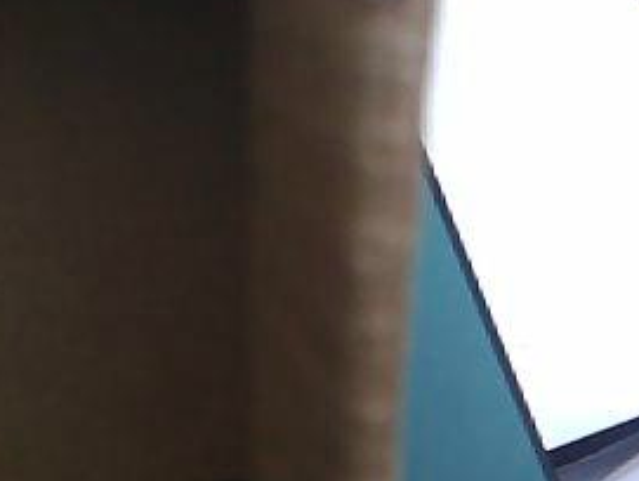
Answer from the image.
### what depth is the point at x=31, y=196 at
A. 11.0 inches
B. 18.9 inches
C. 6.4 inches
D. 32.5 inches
C

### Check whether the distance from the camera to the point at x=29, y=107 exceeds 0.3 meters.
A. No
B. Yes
A

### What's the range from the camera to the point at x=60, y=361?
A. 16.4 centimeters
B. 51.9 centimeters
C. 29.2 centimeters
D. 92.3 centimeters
A

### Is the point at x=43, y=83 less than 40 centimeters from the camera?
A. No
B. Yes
B

